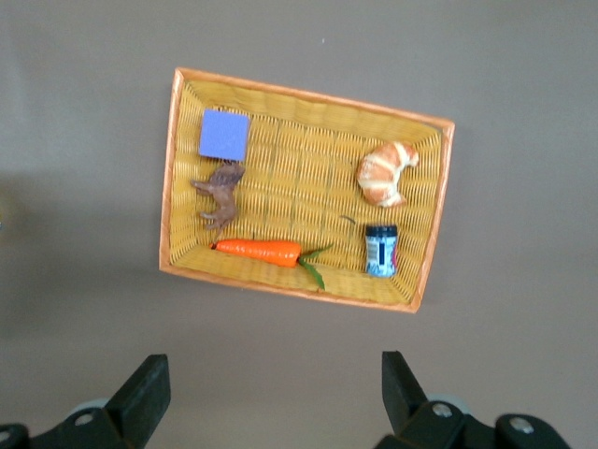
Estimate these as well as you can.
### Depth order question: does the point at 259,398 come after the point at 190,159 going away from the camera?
yes

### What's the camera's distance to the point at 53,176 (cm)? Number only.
55.6

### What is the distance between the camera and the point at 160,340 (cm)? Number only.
59.9

